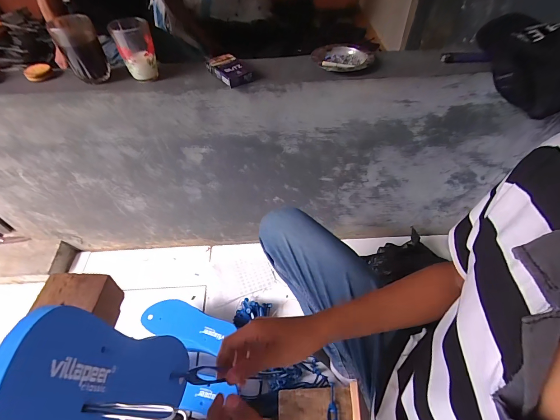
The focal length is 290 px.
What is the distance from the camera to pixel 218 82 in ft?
1.790

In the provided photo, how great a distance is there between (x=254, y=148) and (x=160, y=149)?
0.686 feet

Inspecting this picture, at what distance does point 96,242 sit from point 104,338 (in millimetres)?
823

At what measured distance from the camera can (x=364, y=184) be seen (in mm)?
743

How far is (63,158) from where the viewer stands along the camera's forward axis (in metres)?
0.652

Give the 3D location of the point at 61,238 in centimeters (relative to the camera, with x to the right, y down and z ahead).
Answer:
(-66.6, 8.7, 88.4)

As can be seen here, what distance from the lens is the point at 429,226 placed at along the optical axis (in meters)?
0.867

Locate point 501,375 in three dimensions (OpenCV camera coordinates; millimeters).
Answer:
(152, 113, 199)

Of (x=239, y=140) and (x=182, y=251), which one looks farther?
(x=182, y=251)

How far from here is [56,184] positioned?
71.1cm

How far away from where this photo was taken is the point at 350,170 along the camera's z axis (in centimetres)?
71.0

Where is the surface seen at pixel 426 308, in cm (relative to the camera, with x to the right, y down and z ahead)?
(19.6, 13.2, 38.8)

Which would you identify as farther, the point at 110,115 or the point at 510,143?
the point at 510,143

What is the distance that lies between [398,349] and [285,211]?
30.3cm

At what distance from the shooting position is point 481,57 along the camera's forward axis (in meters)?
0.527

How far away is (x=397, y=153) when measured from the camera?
2.185ft

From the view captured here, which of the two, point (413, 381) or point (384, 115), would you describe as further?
point (384, 115)

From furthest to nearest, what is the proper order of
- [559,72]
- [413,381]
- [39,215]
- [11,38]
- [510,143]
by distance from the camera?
[11,38] > [39,215] > [510,143] > [559,72] > [413,381]

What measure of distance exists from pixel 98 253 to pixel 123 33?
72.5 cm

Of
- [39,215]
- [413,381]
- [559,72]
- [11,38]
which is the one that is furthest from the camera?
[11,38]

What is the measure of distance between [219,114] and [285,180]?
0.229m

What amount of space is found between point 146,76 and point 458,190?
774mm

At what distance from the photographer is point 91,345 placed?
0.657 feet
